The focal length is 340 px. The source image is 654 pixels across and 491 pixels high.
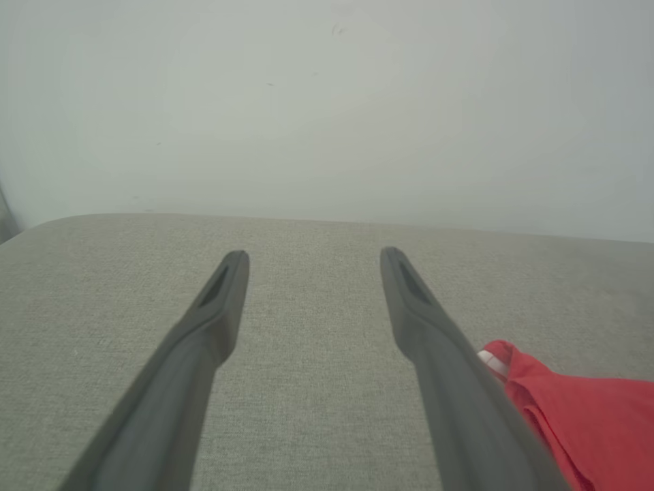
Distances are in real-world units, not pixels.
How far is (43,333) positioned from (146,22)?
50.0cm

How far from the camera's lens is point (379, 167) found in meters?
0.64

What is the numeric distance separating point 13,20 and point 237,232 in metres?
0.54

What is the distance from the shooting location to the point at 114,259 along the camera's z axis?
0.36 m

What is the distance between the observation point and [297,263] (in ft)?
1.21

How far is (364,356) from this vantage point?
264 mm

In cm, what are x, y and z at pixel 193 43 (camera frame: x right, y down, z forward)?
(-21.8, -33.1, 53.2)

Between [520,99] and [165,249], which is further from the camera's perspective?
[520,99]

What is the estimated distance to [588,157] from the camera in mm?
643

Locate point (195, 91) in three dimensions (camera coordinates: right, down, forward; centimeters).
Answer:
(-22.7, -26.8, 57.0)

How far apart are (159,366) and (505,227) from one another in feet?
2.54

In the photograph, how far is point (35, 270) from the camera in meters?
0.34

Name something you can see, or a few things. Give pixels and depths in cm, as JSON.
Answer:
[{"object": "pale wall", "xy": [332, 103], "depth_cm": 58.2}]

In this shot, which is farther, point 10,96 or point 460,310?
point 10,96

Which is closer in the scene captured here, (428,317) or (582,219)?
(428,317)

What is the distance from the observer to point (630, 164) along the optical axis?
0.65 meters

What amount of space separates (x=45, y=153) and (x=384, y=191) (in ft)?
2.18

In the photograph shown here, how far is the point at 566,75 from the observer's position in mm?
563
